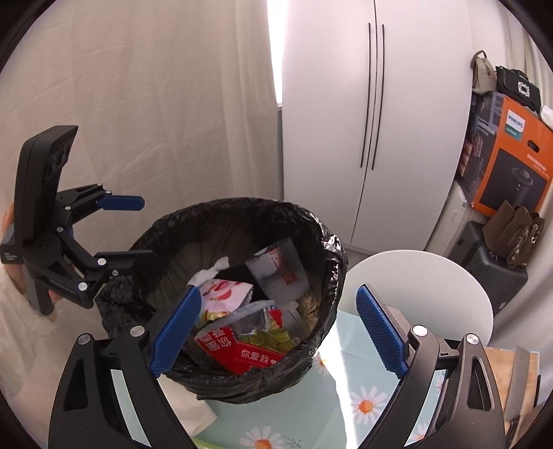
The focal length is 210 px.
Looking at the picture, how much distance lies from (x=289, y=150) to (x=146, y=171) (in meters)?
0.87

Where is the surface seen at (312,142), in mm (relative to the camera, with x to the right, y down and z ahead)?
(204, -483, 1093)

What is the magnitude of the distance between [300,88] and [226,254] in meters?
1.00

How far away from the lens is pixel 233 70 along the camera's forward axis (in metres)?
0.64

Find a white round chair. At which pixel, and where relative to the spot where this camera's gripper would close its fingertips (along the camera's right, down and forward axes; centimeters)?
(432, 294), offset (30.4, 8.9, 18.9)

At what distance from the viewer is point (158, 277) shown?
254 mm

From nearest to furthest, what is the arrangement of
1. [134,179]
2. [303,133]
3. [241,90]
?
[134,179]
[241,90]
[303,133]

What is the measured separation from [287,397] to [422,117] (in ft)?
3.70

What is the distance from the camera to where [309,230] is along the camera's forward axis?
0.802 feet

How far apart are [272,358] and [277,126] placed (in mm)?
1128

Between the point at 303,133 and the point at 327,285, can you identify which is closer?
the point at 327,285

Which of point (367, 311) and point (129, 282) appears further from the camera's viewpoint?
point (129, 282)

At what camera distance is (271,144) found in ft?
3.61

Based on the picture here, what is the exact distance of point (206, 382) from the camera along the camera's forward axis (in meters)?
0.12

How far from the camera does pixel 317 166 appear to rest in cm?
117.2

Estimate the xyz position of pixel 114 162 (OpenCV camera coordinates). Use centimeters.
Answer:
(-40.5, -17.0, 40.4)

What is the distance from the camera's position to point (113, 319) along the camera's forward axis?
13.6cm

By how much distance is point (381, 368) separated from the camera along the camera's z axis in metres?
0.25
